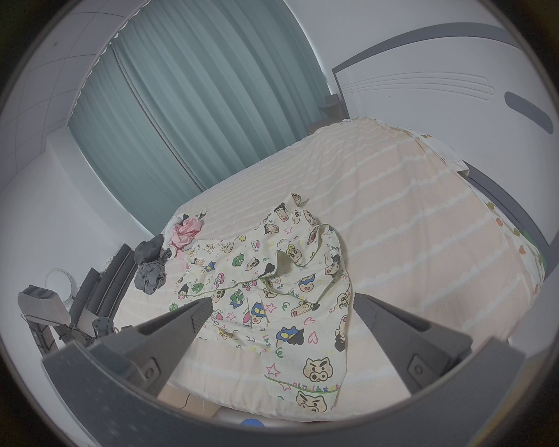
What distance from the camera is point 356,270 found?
0.277 m

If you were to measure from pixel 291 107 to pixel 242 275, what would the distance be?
1573 millimetres

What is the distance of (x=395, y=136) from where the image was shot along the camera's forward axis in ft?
1.241

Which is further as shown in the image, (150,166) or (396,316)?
(150,166)

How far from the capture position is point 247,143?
4.667 ft

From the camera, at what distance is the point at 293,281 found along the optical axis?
0.330 meters

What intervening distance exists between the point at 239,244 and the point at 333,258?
0.333 m

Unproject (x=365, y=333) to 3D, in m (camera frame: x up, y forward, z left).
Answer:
(-0.178, 0.190, -0.140)

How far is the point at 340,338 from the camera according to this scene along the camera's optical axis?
0.196 meters

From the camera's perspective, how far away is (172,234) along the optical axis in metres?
0.716

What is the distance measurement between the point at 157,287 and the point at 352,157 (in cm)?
99.8

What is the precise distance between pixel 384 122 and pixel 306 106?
1126 mm

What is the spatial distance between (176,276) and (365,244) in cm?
74.1

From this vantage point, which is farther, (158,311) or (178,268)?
(178,268)

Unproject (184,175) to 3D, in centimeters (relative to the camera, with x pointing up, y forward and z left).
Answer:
(58.6, 158.9, 115.0)

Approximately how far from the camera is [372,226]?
0.304 metres

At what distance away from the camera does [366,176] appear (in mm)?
371

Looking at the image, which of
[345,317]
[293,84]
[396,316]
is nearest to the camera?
[396,316]

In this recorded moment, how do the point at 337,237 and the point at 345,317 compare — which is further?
the point at 337,237

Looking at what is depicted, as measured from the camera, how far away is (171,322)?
0.049m

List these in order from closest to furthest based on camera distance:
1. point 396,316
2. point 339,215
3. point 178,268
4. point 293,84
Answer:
1. point 396,316
2. point 339,215
3. point 178,268
4. point 293,84

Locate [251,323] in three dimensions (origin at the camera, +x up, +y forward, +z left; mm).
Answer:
(-221, 295, 61)

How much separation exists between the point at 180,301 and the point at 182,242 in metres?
0.362
